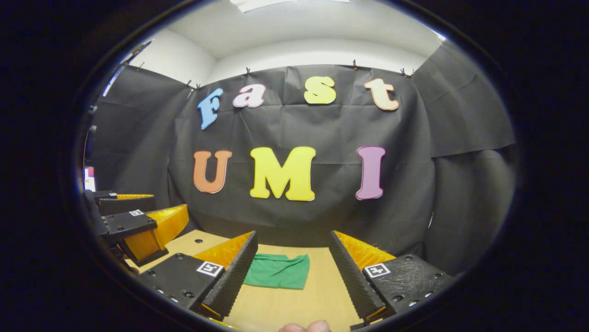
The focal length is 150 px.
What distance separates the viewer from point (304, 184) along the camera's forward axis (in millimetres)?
736

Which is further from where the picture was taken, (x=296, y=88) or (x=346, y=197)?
(x=296, y=88)

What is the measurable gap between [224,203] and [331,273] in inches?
27.81

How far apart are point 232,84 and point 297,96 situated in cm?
57.4

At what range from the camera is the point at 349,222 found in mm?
710

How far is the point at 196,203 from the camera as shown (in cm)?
78.3

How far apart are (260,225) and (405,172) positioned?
0.873 m

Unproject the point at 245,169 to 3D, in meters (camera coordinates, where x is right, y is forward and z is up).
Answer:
(-0.278, 0.787, 0.000)

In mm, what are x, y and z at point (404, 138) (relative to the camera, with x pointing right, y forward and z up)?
(641, 671, 212)

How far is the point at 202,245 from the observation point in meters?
0.606

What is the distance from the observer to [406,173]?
2.149 feet

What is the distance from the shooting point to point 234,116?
0.839 m

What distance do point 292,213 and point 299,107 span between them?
67.3 centimetres

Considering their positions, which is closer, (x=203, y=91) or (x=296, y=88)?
(x=296, y=88)

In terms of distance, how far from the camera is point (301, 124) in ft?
2.575

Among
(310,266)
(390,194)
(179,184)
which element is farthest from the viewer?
(179,184)

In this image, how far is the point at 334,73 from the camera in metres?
0.795
